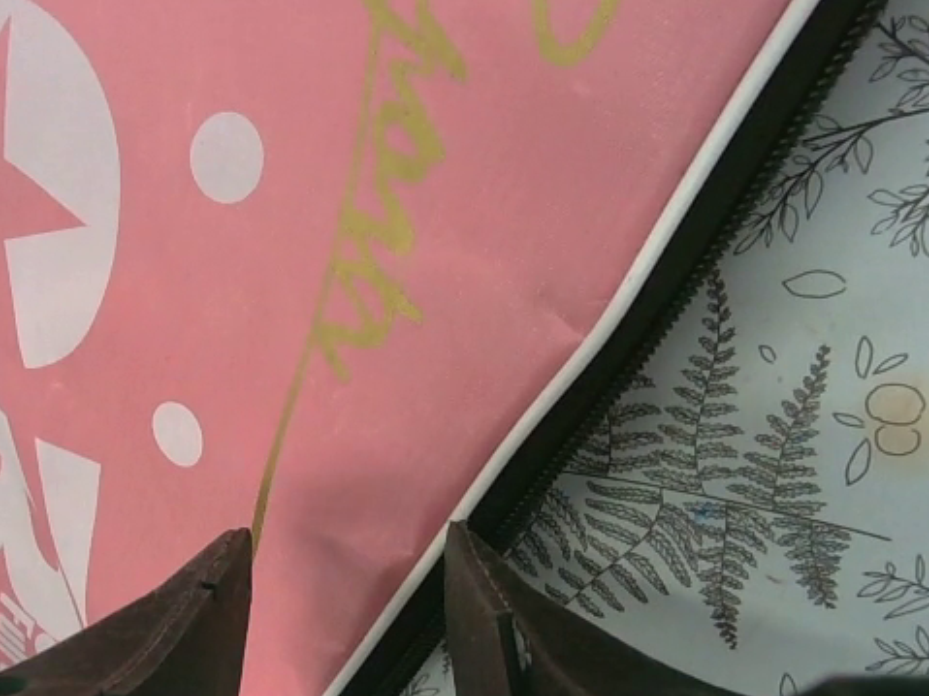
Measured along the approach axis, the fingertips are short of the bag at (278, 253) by 46 millimeters.
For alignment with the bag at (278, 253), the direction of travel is left.
